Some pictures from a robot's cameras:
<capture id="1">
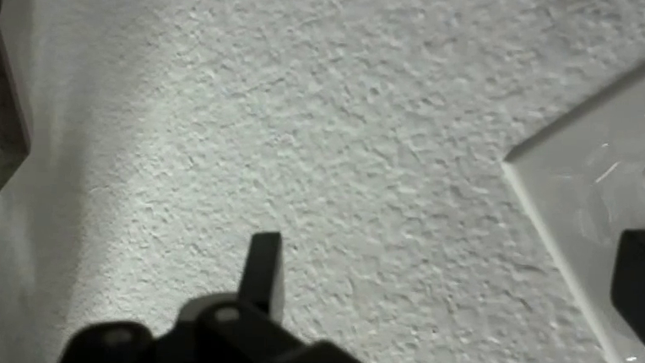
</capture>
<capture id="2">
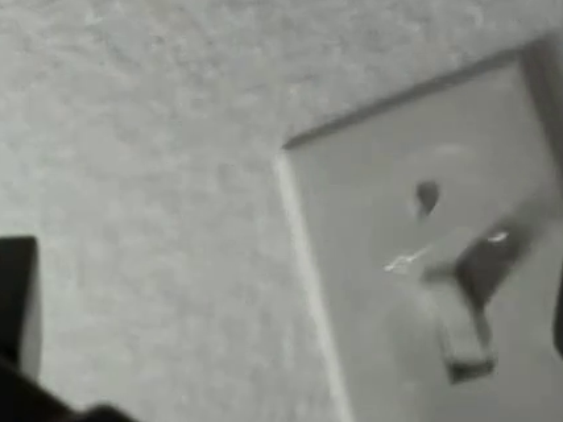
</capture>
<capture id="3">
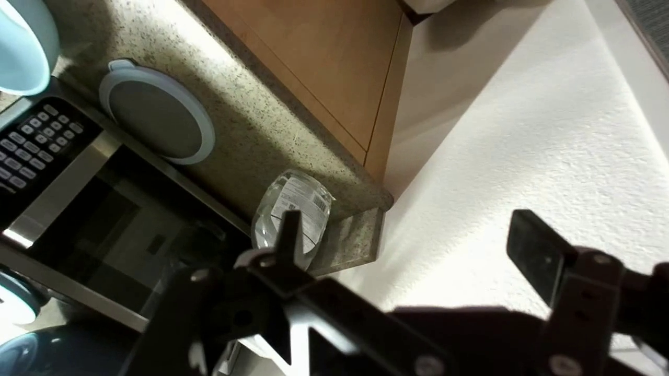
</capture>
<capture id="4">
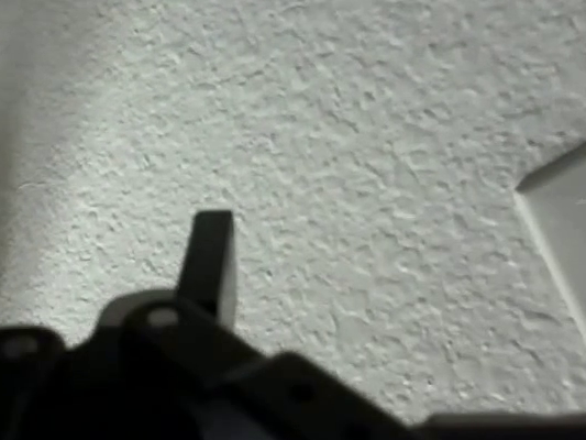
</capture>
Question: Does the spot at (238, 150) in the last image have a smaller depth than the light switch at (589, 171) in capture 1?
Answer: no

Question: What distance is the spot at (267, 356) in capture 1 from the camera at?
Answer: 99 millimetres

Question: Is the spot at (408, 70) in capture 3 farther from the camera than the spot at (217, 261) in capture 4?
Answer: yes

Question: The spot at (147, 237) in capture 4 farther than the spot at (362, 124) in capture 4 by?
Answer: 64 millimetres

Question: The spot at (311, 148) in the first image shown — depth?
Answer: 240 millimetres

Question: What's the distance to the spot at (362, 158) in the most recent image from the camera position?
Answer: 246 millimetres

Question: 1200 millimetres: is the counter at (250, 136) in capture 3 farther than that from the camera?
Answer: no

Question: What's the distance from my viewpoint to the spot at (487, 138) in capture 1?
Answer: 194 millimetres

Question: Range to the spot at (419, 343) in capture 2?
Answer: 246 millimetres

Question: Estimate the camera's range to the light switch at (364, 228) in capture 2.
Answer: 257 millimetres

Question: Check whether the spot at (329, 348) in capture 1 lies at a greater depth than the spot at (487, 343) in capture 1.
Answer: no

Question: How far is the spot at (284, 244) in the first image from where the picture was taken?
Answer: 247 millimetres

